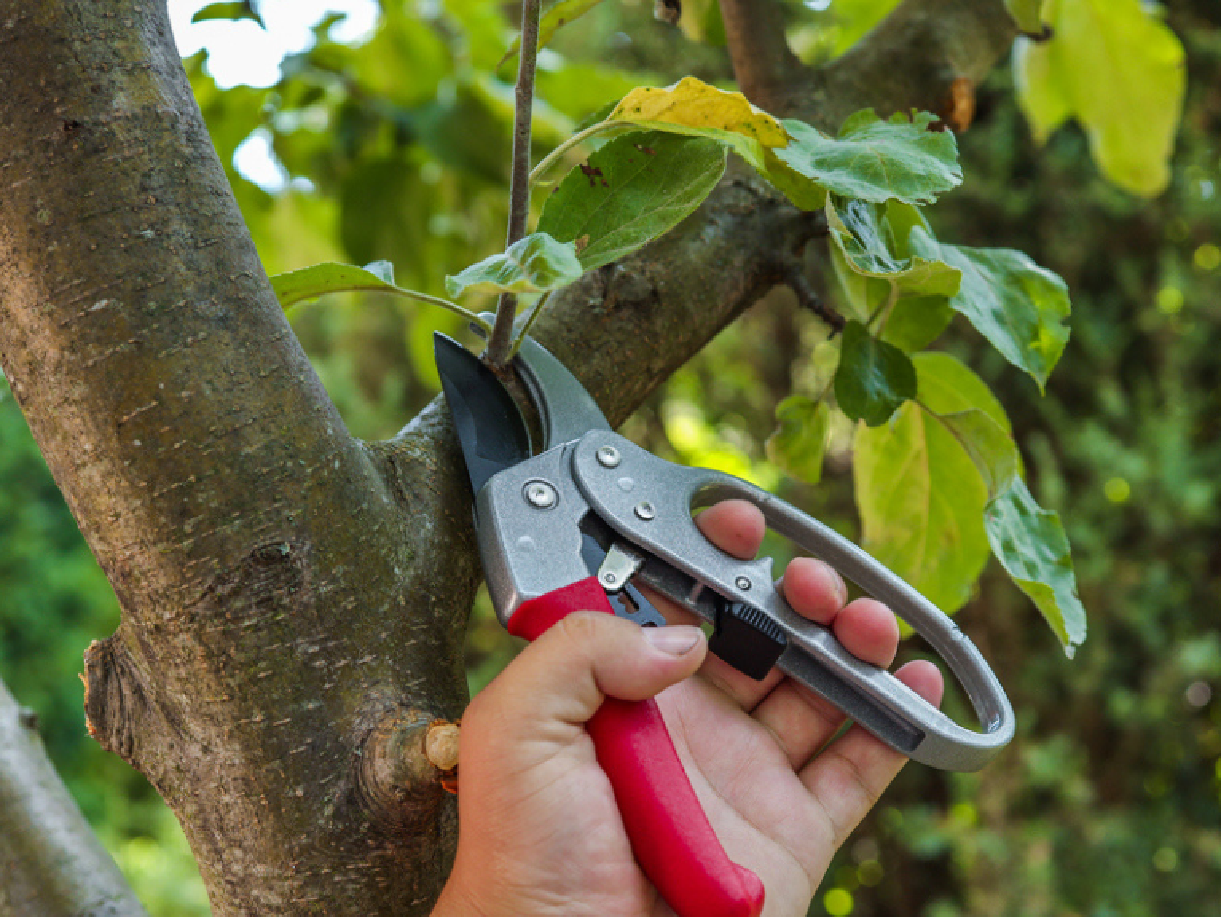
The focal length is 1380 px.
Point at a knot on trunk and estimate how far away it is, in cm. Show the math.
Location: (115, 697)
Edges: (106, 637), (125, 761)
Apparent span = √((125 - 106)² + (761 - 637)²) = 125 px
True span ≈ 3.7 cm
Distance from the camera = focal length · true span / apparent span = 1380 · 3.7 / 125 = 40.8 cm
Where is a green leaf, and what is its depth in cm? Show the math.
Location: (353, 283)
Edges: (273, 276), (488, 324)
Apparent span = √((488 - 273)² + (324 - 276)²) = 220 px
True span ≈ 6.7 cm
Distance from the camera = focal length · true span / apparent span = 1380 · 6.7 / 220 = 42.0 cm
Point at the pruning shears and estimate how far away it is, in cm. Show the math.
Location: (652, 541)
Edges: (435, 345), (934, 764)
Apparent span = √((934 - 435)² + (764 - 345)²) = 652 px
True span ≈ 21.0 cm
Distance from the camera = focal length · true span / apparent span = 1380 · 21.0 / 652 = 44.4 cm
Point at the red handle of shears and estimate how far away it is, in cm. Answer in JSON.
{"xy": [659, 796], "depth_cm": 38.9}
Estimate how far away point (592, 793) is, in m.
0.388
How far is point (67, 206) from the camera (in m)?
0.365
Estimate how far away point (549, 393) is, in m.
0.447
